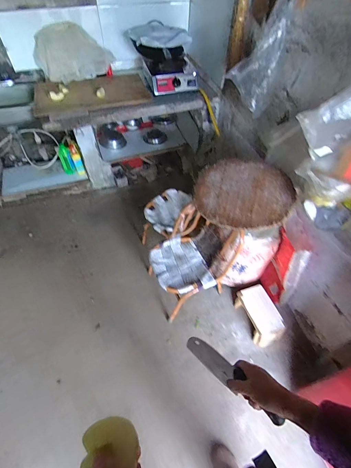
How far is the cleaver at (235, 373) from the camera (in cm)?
55.1
